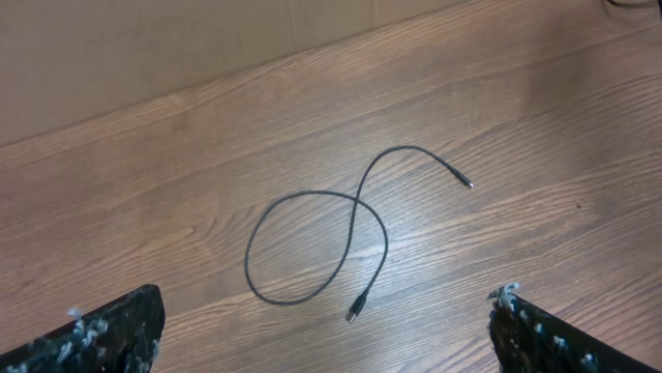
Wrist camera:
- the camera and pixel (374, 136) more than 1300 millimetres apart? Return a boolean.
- false
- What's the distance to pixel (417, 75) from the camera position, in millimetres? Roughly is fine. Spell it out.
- five hundred ninety-six millimetres
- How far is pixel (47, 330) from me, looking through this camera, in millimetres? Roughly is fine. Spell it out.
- four hundred ninety-four millimetres
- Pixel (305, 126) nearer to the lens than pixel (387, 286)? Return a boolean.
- false
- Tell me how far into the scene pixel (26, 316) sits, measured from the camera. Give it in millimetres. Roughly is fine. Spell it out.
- five hundred two millimetres
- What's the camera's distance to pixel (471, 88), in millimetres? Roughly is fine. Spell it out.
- five hundred eighty-two millimetres
